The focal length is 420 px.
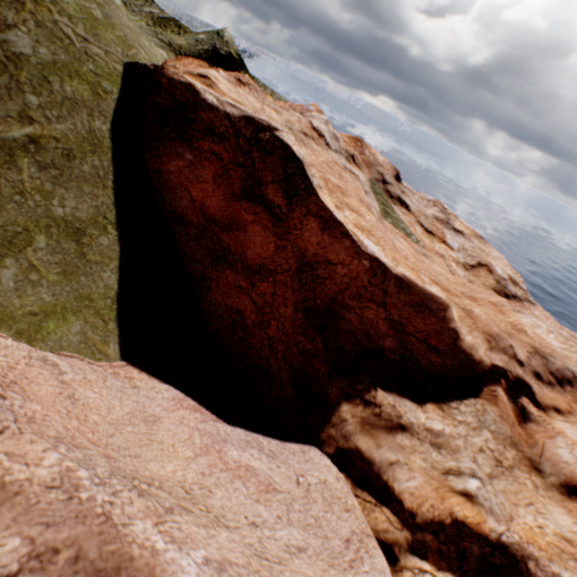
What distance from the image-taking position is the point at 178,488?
42.0ft

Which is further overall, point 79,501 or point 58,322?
point 58,322

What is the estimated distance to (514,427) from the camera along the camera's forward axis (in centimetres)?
2439

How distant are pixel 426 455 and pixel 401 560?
14.6 feet

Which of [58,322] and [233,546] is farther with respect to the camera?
[58,322]

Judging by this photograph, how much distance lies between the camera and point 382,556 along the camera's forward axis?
53.7 feet

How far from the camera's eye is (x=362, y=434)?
19656 millimetres

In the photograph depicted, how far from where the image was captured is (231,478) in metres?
14.6

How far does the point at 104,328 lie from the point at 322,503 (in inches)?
409

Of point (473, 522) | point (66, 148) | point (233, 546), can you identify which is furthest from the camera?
point (473, 522)

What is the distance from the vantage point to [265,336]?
19667 mm

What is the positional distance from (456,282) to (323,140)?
538 inches

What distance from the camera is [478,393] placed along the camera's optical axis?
2412 centimetres

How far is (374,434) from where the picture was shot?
19760 millimetres

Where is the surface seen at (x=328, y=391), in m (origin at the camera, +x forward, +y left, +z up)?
(19.84, -1.68, -4.50)

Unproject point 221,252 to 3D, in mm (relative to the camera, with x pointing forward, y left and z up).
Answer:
(20787, 3399, 1902)

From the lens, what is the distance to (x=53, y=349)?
47.9 ft

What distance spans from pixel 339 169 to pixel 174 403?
19.8m

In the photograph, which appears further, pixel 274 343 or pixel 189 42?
pixel 189 42

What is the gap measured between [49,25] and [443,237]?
33167 mm

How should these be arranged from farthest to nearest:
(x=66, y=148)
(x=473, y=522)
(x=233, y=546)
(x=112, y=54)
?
(x=112, y=54) → (x=473, y=522) → (x=66, y=148) → (x=233, y=546)

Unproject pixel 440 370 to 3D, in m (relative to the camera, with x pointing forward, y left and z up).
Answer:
(23.85, -7.88, -4.16)

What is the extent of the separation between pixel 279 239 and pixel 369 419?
9033 millimetres
